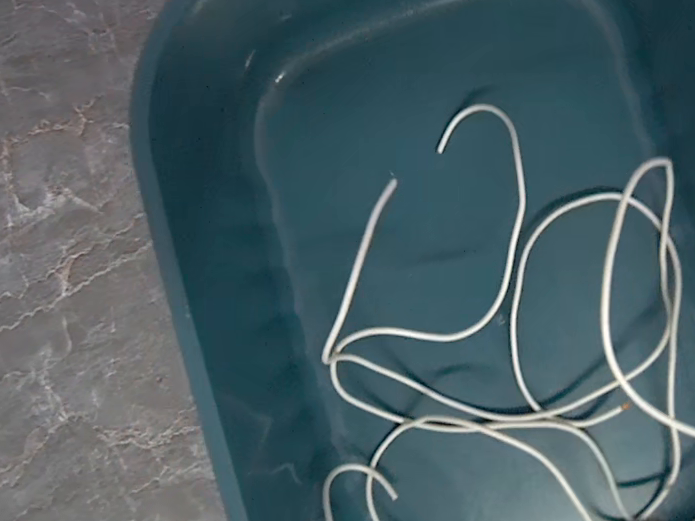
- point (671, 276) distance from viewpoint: 8.7 inches
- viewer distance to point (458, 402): 9.5 inches
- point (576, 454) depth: 9.3 inches
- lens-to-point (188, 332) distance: 7.6 inches
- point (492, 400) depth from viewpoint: 9.5 inches
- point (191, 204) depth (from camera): 8.1 inches
